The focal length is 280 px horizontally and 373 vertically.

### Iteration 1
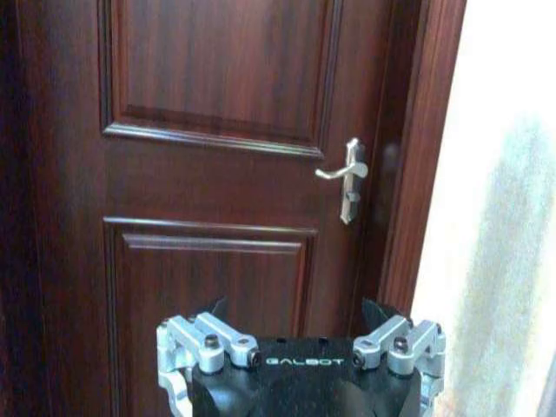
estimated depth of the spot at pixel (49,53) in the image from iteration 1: 0.498 m

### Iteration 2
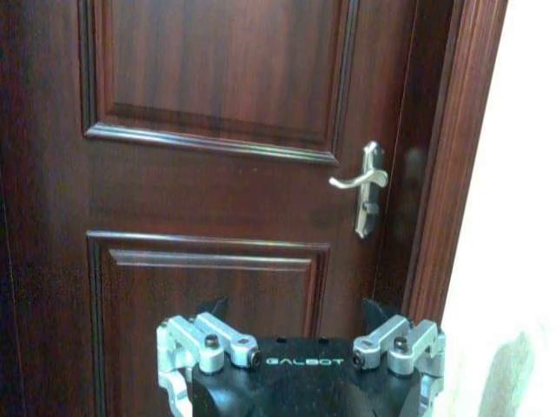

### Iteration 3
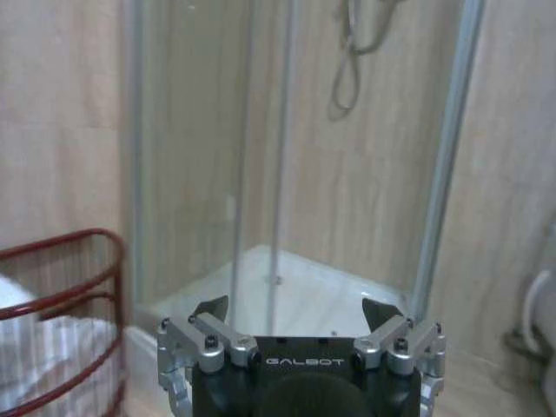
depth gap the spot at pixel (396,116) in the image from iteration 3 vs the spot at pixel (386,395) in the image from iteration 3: 1.149 m

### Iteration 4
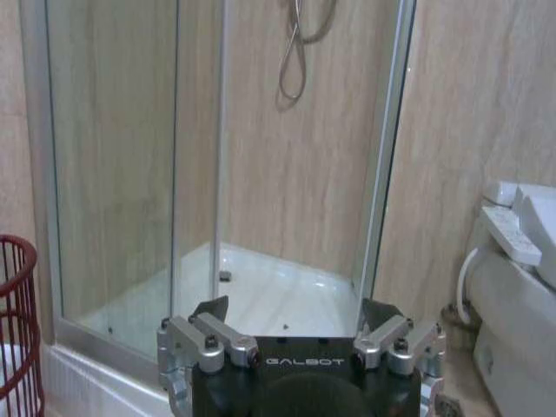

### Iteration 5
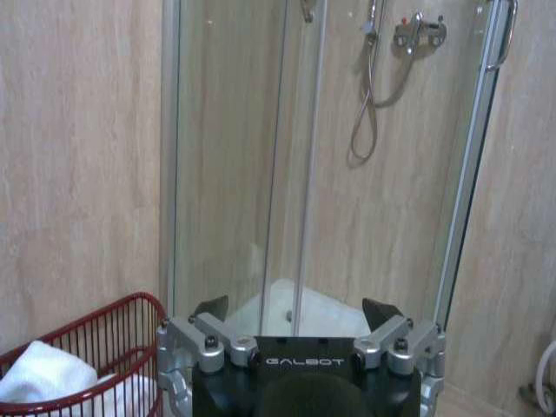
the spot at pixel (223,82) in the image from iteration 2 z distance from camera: 0.500 m
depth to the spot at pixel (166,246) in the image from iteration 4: 0.666 m
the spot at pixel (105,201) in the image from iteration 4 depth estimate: 0.702 m
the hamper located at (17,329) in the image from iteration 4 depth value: 0.591 m
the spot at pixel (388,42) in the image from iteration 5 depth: 1.332 m
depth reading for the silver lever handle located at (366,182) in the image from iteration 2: 0.569 m
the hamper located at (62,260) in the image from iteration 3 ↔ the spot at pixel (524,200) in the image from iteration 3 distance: 1.569 m
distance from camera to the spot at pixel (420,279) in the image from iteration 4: 1.259 m
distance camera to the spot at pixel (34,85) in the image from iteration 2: 0.441 m
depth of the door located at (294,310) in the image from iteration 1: 0.708 m
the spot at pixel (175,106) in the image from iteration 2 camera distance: 0.491 m
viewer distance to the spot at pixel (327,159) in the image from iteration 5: 1.488 m
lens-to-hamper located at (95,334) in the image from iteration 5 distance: 0.803 m
